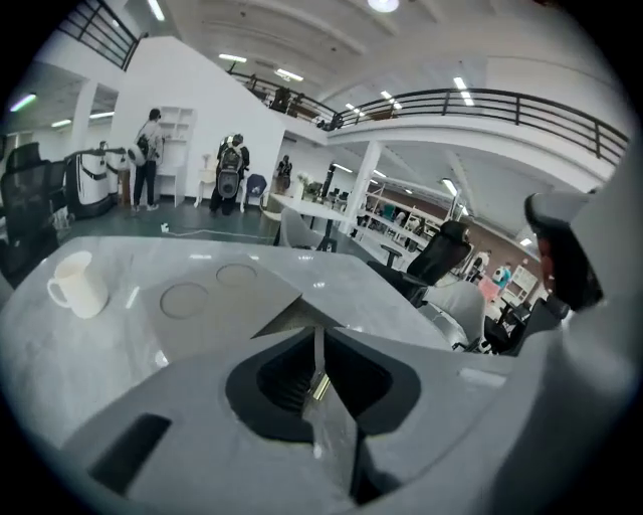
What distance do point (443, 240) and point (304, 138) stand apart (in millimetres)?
5442

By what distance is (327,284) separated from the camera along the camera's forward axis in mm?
442

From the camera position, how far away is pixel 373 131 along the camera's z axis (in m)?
2.898

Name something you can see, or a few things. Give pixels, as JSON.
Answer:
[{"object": "mug", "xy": [79, 286]}, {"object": "screwdriver", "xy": [320, 387]}]

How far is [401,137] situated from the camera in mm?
2331

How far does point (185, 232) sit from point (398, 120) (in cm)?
415.7

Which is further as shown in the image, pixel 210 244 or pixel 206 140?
pixel 206 140

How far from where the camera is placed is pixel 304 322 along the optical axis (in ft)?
0.968

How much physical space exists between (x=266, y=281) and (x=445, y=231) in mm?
1505

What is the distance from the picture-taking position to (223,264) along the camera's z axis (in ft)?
0.976

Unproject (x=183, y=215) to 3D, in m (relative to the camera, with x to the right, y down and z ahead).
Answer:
(-2.349, -0.640, 1.992)

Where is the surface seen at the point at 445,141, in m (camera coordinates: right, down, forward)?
(1.951, -1.777, 1.658)

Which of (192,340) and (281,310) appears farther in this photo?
(281,310)

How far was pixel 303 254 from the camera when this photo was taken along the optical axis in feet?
1.838

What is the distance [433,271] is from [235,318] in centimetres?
138.4

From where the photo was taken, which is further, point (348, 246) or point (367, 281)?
point (348, 246)

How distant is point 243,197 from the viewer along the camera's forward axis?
286.4cm

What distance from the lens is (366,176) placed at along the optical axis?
126.94 inches
